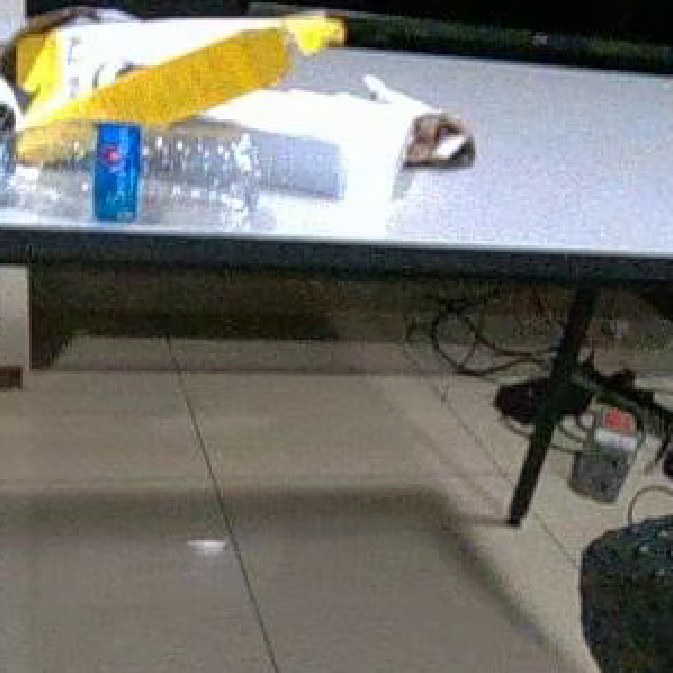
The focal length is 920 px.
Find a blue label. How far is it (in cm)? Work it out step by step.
Pixel: (120, 140)
Endpoints: (118, 124), (118, 221)
Size in pixels = 221 - 124 = 97 px
True size ≈ 4.7 cm
Distance from the camera = focal length * true size / size in pixels = 920 * 4.7 / 97 = 44.6 cm
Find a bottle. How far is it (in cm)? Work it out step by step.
Pixel: (185, 174)
Endpoints: (108, 221), (112, 122)
Size in pixels = sqrt((112 - 108)^2 + (221 - 122)^2) = 99 px
True size ≈ 4.8 cm
Distance from the camera = focal length * true size / size in pixels = 920 * 4.8 / 99 = 44.6 cm
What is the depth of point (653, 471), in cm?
161.7
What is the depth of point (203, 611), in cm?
121.9
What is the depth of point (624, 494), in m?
1.544
